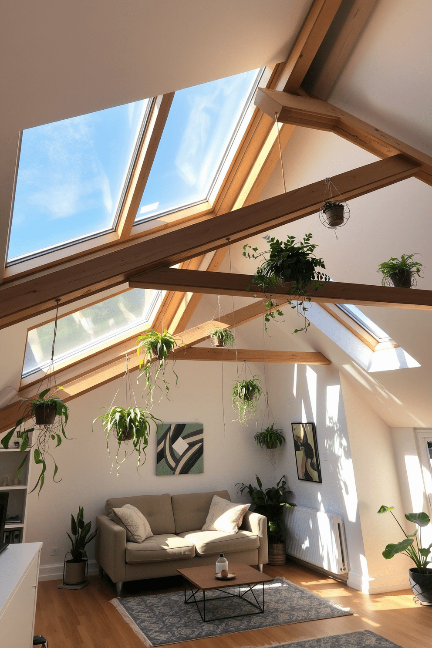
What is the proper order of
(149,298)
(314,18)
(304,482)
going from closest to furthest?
(314,18), (149,298), (304,482)

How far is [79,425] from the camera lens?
6.40 meters

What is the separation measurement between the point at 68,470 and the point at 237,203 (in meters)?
4.28

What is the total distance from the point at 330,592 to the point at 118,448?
9.68 ft

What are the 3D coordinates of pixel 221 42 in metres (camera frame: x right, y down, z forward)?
(0.03, -1.34, 2.19)

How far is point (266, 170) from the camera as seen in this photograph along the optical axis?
155 inches

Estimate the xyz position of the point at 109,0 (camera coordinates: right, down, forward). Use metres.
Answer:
(-0.38, -1.16, 1.64)

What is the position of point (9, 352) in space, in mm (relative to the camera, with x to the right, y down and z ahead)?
(-1850, 255, 4117)

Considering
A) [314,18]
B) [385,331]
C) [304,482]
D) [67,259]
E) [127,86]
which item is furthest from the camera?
[304,482]

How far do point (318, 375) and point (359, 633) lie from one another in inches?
123

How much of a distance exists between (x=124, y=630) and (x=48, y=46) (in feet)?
15.0

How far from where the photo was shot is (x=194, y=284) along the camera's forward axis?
2.97 meters

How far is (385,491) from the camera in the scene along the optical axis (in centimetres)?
560

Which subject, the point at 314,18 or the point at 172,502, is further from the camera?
the point at 172,502

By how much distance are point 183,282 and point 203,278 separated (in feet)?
0.52

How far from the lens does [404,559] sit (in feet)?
17.7

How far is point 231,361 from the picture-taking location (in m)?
6.86

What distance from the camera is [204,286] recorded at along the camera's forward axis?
3.00 m

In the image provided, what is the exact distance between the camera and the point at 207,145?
3.80 metres

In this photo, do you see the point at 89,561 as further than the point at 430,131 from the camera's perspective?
Yes

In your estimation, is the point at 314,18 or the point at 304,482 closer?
the point at 314,18

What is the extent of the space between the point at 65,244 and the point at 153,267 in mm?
1120

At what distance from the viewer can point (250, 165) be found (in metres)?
4.00
